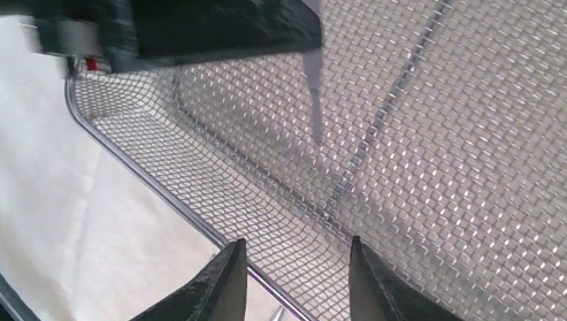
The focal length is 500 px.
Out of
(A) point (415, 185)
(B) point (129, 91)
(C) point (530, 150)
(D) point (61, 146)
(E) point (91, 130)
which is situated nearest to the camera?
(C) point (530, 150)

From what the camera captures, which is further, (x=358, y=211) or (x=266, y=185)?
(x=266, y=185)

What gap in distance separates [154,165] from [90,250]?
166 millimetres

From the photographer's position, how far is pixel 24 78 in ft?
1.561

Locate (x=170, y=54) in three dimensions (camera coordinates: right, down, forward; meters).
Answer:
(-0.036, -0.034, 0.165)

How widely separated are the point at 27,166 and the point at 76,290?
128 millimetres

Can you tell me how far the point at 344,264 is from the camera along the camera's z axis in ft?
1.020

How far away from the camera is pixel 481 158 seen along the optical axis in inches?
10.64

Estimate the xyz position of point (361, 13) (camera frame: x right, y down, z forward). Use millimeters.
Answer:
(47, -88, 306)

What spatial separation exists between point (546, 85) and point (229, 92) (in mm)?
201

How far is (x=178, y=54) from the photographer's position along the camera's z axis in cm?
16.7

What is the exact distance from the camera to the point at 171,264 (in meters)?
0.389

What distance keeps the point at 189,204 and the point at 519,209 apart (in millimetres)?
187

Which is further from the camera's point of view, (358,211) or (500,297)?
(358,211)

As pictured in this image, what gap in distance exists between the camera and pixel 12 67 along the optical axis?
48.5 centimetres

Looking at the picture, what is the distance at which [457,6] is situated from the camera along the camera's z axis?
0.908 ft

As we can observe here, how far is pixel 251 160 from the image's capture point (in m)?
0.348

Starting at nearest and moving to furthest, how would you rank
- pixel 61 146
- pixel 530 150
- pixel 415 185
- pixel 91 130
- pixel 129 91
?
pixel 530 150, pixel 415 185, pixel 91 130, pixel 129 91, pixel 61 146

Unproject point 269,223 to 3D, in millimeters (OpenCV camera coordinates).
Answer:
(-9, 42, 321)

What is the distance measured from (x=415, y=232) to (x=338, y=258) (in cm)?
5.3

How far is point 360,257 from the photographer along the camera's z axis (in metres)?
0.127

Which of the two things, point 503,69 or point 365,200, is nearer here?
point 503,69

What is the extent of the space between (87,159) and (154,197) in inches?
3.24
